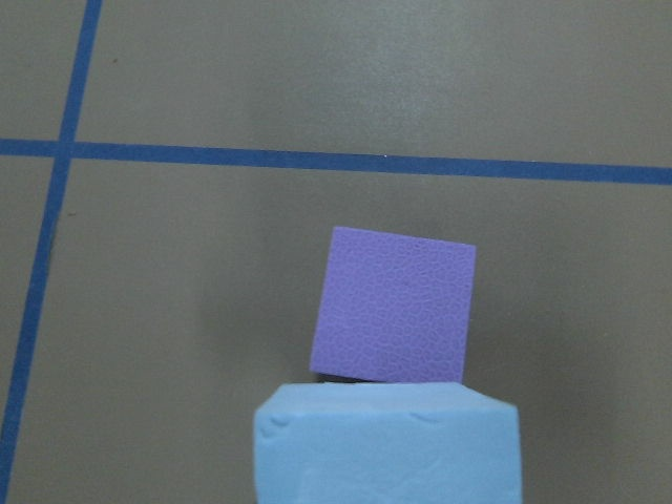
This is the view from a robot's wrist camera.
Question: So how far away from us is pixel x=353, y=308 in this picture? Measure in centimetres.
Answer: approx. 19.6 centimetres

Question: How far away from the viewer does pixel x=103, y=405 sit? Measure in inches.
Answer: approx. 10.0 inches

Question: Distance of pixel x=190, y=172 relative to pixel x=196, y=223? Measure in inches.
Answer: approx. 1.2 inches

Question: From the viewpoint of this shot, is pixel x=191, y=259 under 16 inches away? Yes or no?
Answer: yes

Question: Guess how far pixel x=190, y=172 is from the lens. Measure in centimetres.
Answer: approx. 27.5 centimetres

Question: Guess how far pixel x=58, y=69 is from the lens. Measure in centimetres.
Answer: approx. 29.1 centimetres

